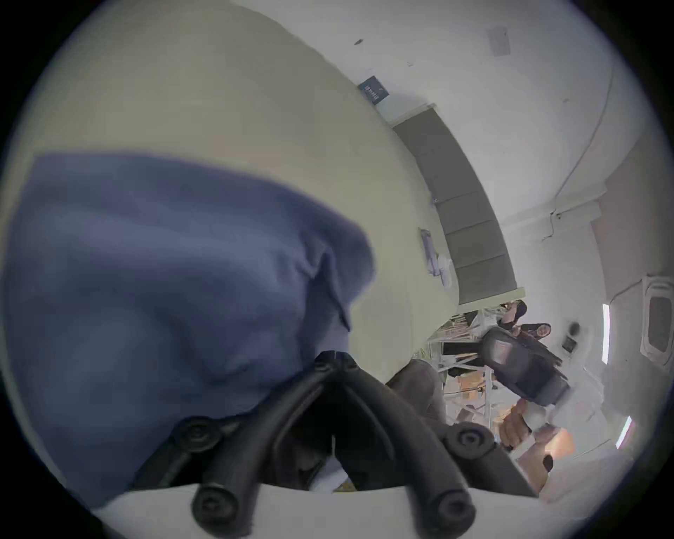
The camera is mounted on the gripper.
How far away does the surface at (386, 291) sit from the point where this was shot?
The surface at (386, 291) sits 295 millimetres from the camera.

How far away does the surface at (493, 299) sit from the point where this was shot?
The surface at (493, 299) sits 709 millimetres from the camera.

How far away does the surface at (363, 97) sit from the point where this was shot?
The surface at (363, 97) sits 737 millimetres from the camera.

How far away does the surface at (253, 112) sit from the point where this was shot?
The surface at (253, 112) sits 154 millimetres from the camera.

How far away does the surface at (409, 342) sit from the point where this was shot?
The surface at (409, 342) sits 331 millimetres from the camera.

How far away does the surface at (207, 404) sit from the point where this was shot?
The surface at (207, 404) sits 92 millimetres from the camera.

